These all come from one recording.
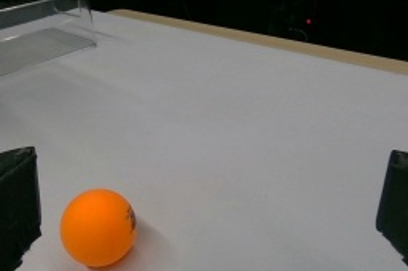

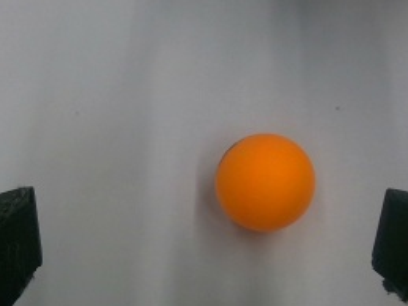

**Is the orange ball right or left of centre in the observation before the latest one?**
left

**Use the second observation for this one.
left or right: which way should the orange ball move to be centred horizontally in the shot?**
left

